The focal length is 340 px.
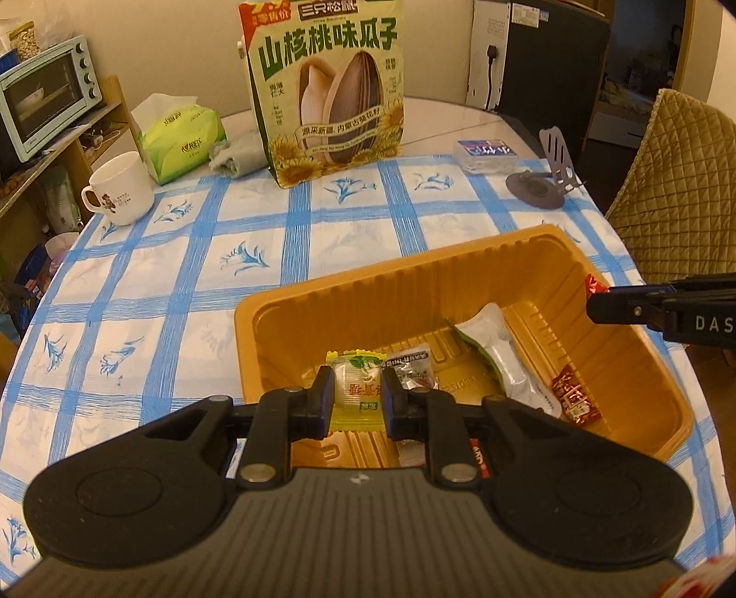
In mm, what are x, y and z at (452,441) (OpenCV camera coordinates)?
(21, 34, 71)

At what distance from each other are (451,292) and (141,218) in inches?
16.69

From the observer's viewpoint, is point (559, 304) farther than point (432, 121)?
No

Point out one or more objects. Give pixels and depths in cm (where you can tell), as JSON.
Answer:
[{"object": "red packet", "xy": [575, 398], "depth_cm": 21.5}, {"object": "tissue pack", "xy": [182, 138], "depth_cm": 44.6}, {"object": "phone stand", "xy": [545, 177], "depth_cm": 43.1}, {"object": "orange tray", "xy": [469, 267], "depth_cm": 25.3}, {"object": "clear dark packet", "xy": [412, 368]}, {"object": "toaster oven", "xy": [44, 97]}]

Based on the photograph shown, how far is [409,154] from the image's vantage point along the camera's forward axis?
475mm

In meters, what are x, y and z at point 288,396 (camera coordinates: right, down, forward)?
(-0.021, 0.031, 0.096)

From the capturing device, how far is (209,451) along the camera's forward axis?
0.070 m

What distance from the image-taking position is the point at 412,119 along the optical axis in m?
0.568

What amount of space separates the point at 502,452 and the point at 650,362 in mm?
206

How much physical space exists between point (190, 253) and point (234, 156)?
0.163 metres

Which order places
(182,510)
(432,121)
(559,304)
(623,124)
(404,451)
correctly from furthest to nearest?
(623,124) > (432,121) > (559,304) > (404,451) > (182,510)

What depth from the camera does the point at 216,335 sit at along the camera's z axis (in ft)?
0.926

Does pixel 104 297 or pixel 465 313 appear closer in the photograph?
pixel 465 313

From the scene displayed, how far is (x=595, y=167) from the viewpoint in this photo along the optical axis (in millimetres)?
1994

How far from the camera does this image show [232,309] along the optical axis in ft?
0.985

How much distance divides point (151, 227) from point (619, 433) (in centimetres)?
55.9

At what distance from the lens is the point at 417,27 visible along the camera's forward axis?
0.809 m

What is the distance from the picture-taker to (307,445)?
0.204 m
